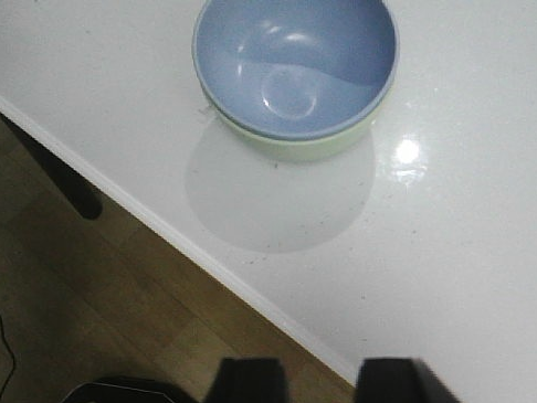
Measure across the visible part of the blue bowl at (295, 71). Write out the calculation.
Physical size ≈ 12.9 cm
Edge pixels: (197, 70), (392, 70)
Size in the image = 392 − 197 = 195 px
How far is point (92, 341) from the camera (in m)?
1.158
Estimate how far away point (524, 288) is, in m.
0.368
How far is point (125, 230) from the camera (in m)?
1.250
